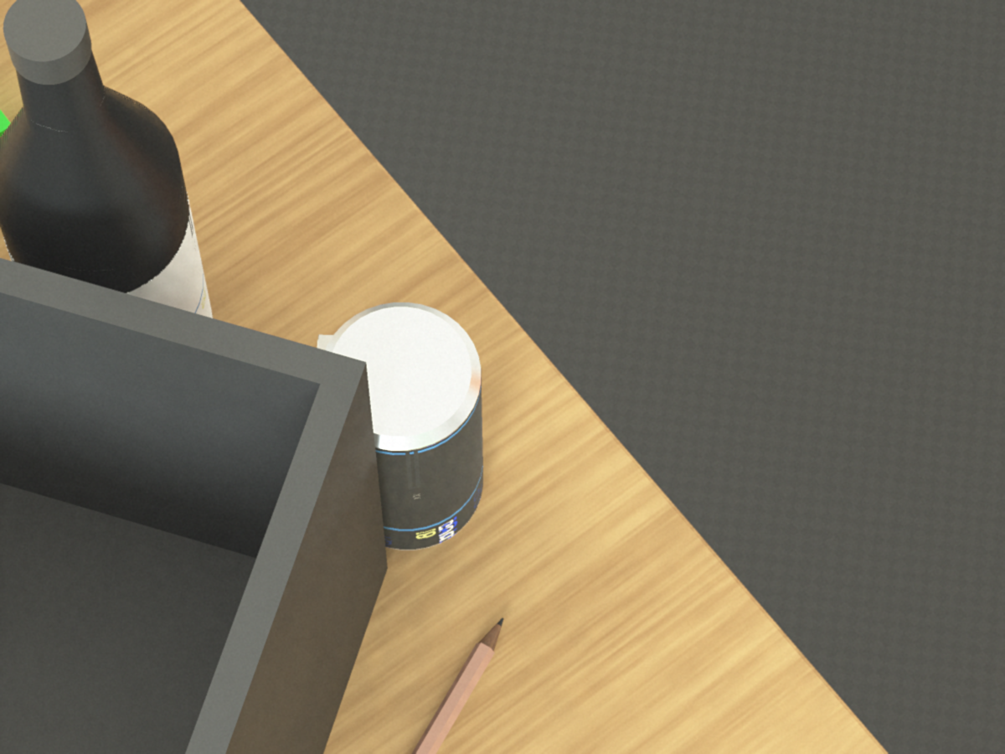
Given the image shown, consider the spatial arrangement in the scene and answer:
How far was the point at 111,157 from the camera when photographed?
1.187m

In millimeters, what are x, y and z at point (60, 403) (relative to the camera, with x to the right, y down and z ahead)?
(-179, 11, 1258)

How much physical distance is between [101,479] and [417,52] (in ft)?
4.069

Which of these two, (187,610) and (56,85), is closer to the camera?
(56,85)

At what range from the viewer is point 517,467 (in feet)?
4.521

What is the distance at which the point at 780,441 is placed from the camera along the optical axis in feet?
7.823

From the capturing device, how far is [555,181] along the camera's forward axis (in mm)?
2476

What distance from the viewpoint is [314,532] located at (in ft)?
3.773

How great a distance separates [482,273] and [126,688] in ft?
3.737

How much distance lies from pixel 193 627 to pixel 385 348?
0.547 feet

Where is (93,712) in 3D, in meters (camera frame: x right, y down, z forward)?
(-0.175, 0.143, 1.330)

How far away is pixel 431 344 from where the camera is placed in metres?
1.268

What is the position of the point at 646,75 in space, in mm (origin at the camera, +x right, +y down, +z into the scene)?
(117, -243, 2515)

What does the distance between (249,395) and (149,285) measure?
9.1 cm

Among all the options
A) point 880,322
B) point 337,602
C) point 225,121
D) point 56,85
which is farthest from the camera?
point 880,322

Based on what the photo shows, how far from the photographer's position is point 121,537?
4.468 ft

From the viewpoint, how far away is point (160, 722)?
52.27 inches

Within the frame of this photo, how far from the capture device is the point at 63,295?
3.837ft

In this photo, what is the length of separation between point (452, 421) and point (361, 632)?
0.417 feet

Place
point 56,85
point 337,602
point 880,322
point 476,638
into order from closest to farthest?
point 56,85 < point 337,602 < point 476,638 < point 880,322

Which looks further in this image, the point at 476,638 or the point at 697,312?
the point at 697,312

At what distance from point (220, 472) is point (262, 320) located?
0.149 metres
